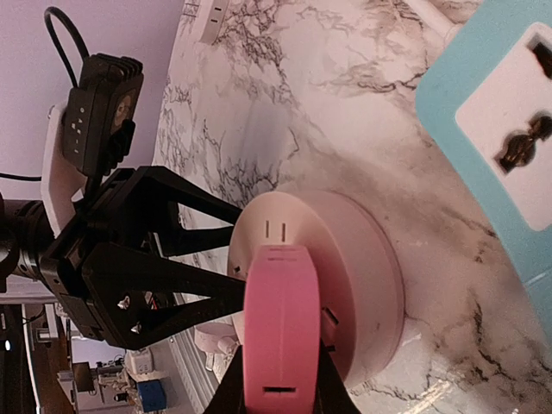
Q1. How do the point at <163, 176> and the point at <335, 12> compare, which is closer to the camera?
A1. the point at <335, 12>

Q2. Can you see whether the point at <230, 83> or the point at <103, 78> is farther from the camera?
A2. the point at <230, 83>

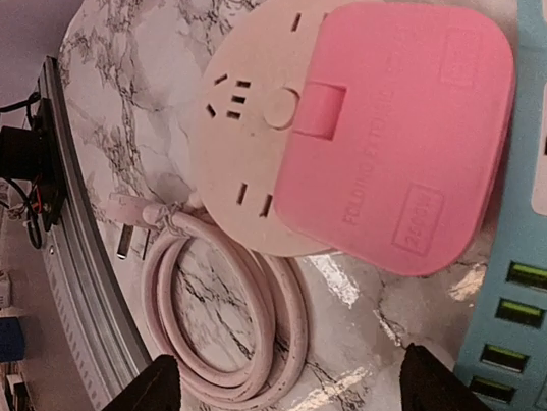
Q3. How do the point at <371, 7> and the point at <450, 368> compare, which is closer to the camera?
A3. the point at <371, 7>

Q4. Can you see whether the point at <183, 194> or the point at <280, 40> is farther from the camera?
A4. the point at <183, 194>

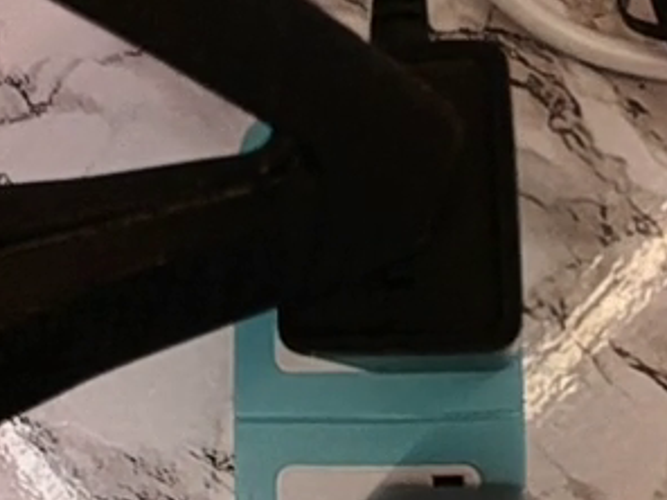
Q5. How do the point at <122, 118> and the point at <357, 46> compare, which is closer to the camera?
A5. the point at <357, 46>

Q6. Can you see whether the point at <424, 273> or the point at <659, 260> is farther from the camera?
A6. the point at <659, 260>

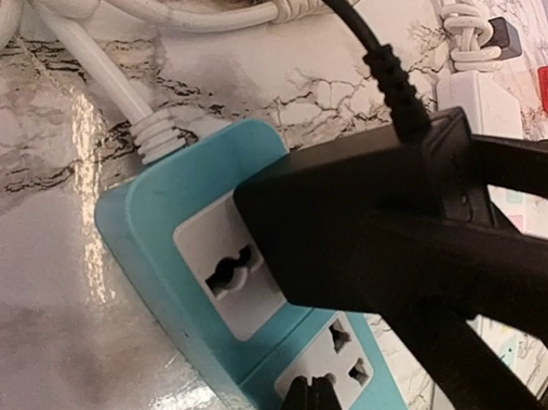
Q7. How do the point at <531, 54> and the point at <217, 277> compare, which is closer to the camera?
A7. the point at <217, 277>

Q8. Can you see whether the point at <18, 246> or the point at <338, 175> is farther from the camera?
A8. the point at <18, 246>

